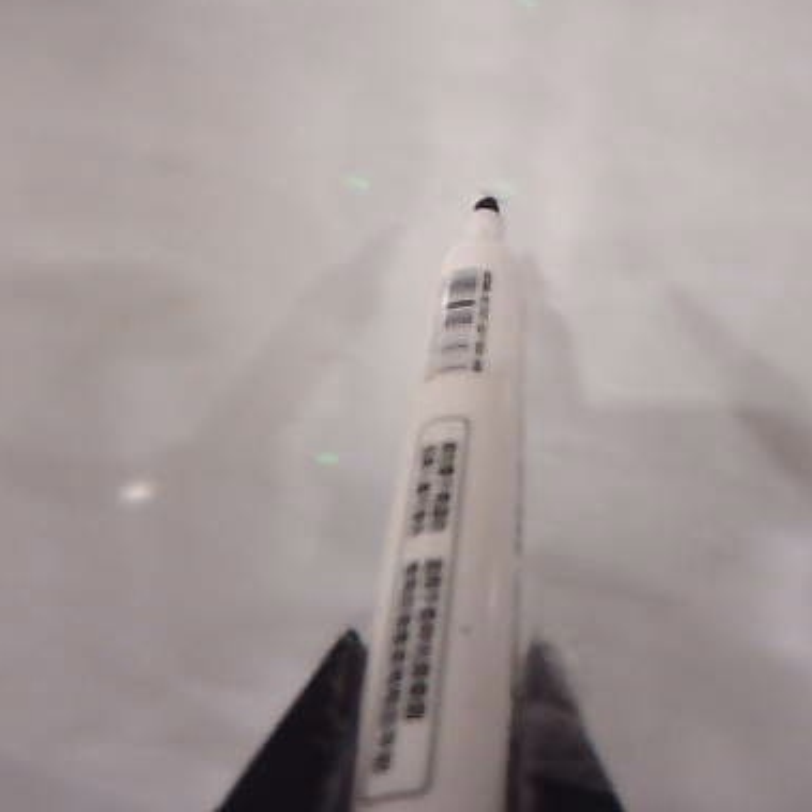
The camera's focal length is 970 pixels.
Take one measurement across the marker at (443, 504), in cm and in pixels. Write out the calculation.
True span ≈ 1.5 cm
Edges: (395, 500), (519, 512)
Span in the image = sqrt((519 - 395)^2 + (512 - 500)^2) = 125 px
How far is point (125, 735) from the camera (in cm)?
30.9
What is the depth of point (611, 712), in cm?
25.0
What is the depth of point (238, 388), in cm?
25.4
